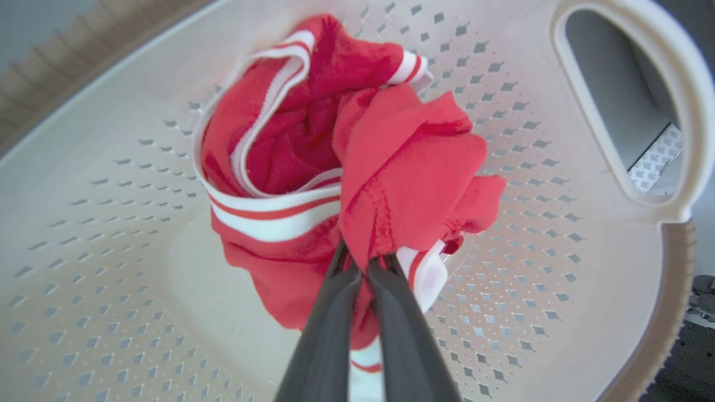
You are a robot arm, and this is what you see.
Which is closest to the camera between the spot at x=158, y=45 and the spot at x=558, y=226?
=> spot at x=158, y=45
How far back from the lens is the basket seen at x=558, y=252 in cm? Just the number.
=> 17.0
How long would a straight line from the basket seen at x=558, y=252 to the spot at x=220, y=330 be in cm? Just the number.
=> 26.0
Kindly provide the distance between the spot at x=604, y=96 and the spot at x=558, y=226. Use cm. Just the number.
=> 24.1
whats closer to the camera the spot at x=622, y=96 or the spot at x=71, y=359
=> spot at x=71, y=359
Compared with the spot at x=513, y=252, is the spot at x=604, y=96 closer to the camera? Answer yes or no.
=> No
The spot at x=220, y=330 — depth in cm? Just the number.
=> 22.5
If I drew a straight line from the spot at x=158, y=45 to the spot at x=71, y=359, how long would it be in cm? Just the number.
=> 16.0
